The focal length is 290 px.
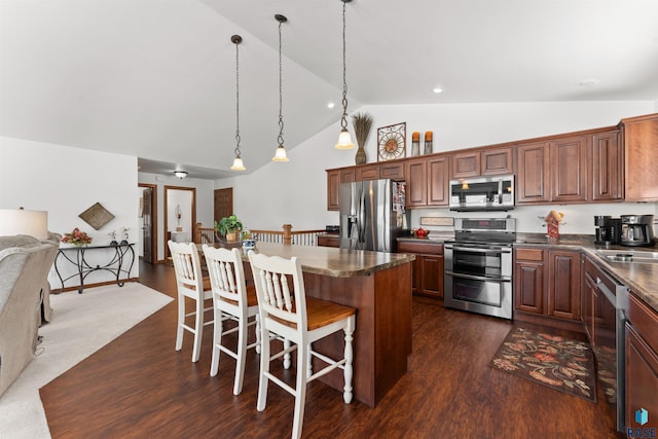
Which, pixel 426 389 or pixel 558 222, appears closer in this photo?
pixel 426 389

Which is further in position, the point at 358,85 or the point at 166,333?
the point at 358,85

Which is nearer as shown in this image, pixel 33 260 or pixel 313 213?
pixel 33 260

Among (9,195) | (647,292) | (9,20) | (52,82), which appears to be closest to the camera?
(647,292)

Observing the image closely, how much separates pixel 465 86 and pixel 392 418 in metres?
3.78

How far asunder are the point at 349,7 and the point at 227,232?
2509 millimetres

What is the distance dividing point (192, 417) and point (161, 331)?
170 centimetres

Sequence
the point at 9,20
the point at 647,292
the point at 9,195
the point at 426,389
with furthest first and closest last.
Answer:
1. the point at 9,195
2. the point at 9,20
3. the point at 426,389
4. the point at 647,292

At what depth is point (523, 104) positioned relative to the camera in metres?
3.98

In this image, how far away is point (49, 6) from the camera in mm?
2660

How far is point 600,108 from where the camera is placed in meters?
3.49

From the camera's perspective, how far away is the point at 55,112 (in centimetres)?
395

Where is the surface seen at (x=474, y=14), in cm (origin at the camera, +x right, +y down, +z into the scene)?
(113, -159, 222)

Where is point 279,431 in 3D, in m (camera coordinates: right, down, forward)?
(-0.29, 1.22, 1.64)

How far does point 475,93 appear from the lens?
3.87 metres

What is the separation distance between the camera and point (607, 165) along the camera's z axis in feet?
10.3

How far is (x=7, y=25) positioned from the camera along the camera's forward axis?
273 cm

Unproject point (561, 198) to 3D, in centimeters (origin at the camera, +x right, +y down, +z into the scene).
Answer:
(277, -24, 339)

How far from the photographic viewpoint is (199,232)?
8.05m

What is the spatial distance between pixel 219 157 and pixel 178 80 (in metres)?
2.41

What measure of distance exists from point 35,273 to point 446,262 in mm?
4182

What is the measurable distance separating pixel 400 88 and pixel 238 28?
231cm

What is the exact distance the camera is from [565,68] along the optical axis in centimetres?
277
